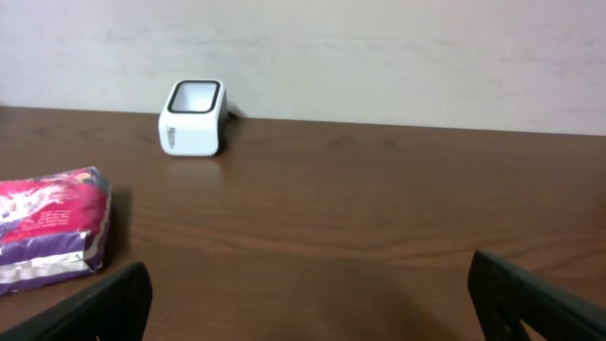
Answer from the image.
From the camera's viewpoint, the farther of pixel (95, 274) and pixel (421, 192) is pixel (421, 192).
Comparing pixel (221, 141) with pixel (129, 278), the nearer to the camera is pixel (129, 278).
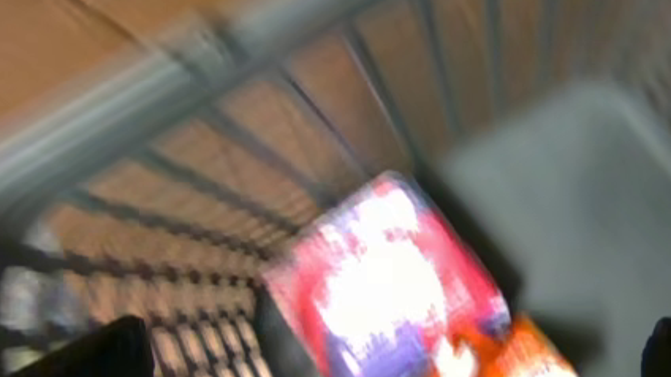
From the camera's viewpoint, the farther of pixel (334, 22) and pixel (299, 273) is pixel (299, 273).
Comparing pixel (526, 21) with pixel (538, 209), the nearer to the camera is pixel (526, 21).
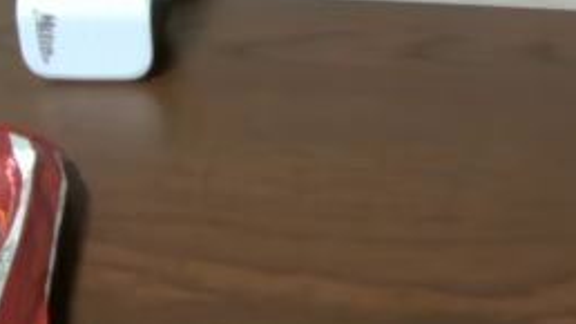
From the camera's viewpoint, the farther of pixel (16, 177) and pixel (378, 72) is pixel (378, 72).
